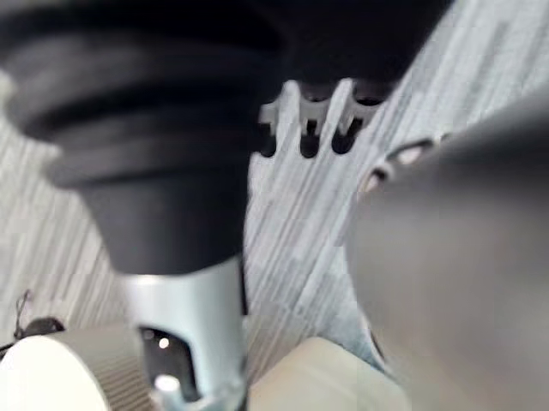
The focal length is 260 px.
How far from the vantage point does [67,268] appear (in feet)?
3.676

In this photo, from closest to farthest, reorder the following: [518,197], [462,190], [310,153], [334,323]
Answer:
[518,197]
[462,190]
[310,153]
[334,323]

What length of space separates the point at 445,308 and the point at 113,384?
0.696 meters

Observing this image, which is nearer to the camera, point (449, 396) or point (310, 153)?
point (449, 396)

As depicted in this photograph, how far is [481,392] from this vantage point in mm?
104

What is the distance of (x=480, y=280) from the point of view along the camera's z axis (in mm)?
97

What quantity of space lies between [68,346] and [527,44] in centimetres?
116.7

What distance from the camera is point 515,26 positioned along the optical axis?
0.498 meters

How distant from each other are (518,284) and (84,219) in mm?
1336

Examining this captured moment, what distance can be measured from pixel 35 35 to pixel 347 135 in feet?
0.588

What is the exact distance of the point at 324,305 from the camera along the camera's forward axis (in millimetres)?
576

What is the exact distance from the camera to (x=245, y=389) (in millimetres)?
76

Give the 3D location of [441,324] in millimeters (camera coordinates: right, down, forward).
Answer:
(80, 50, 118)

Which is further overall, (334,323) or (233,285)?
(334,323)

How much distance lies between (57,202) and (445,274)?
58.10 inches

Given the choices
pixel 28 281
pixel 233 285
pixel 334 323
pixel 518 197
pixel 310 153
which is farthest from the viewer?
pixel 28 281

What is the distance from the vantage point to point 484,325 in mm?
96

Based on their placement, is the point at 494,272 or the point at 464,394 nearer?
the point at 494,272

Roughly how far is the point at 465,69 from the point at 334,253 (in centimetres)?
47.1

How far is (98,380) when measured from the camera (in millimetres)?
547

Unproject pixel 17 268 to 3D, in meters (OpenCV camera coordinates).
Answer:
(-1.244, 0.264, 1.261)

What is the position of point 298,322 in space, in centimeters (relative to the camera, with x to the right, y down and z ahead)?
(6.9, 24.7, 59.5)

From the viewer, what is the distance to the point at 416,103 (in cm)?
56.2
